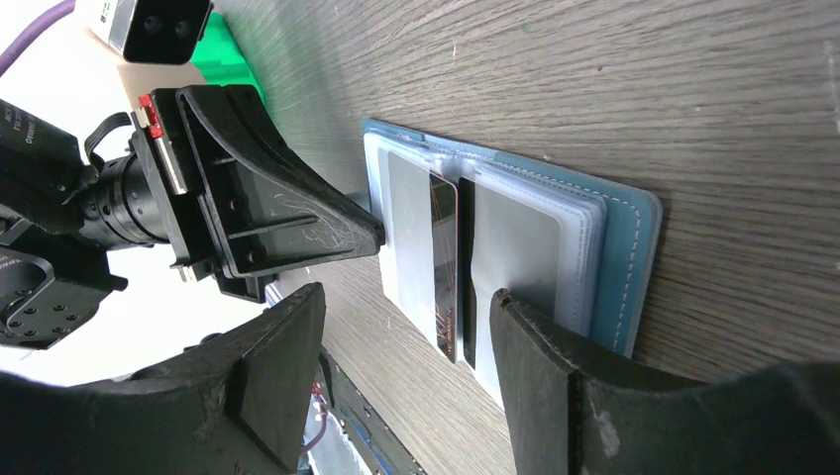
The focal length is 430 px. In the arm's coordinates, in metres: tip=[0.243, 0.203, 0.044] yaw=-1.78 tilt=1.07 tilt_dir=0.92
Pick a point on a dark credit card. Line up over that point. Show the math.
Dark credit card: pixel (446, 267)
Going straight down, the gripper lands at: (472, 271)
Offset right in the image ≈ -0.013 m
Offset up in the image ≈ -0.004 m
Image right, in the arm's axes = (cos(yaw), sin(yaw)) = (cos(-1.78), sin(-1.78)) = (-0.208, -0.978)
Image up, in the arm's axes = (-sin(yaw), cos(yaw)) = (0.978, -0.208)
Move = offset right * image right + offset up * image up = -0.013 * (-0.208, -0.978) + (-0.004) * (0.978, -0.208) = (-0.001, 0.014) m
New position = tip + move = (0.243, 0.203) + (-0.001, 0.014) = (0.242, 0.217) m
Length of the move = sqrt((-0.001)^2 + 0.014^2) = 0.014 m
Lined up to begin with (within 0.02 m)? 0.014 < 0.02, so yes
